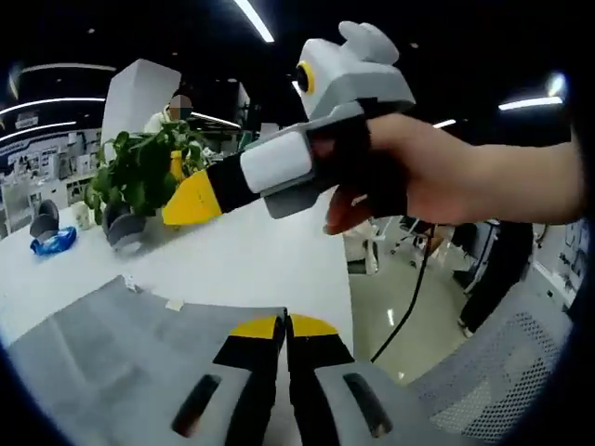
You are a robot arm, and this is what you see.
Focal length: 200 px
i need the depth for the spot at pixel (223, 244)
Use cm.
Roughly 43.9 centimetres.
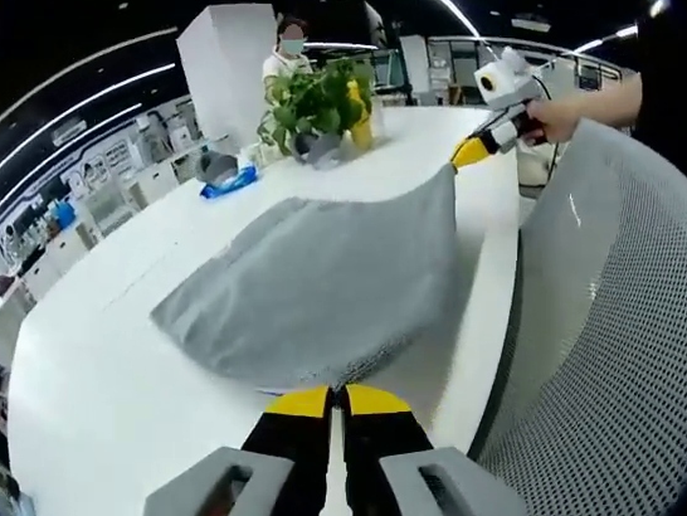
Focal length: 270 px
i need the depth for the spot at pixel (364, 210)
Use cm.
Roughly 41.4 centimetres.
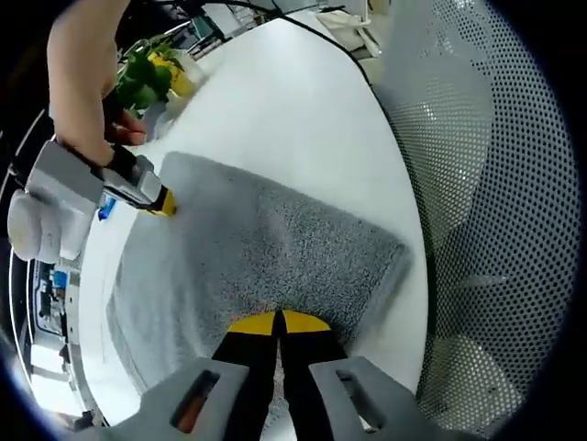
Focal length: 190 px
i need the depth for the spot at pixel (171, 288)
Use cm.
Roughly 16.5 centimetres.
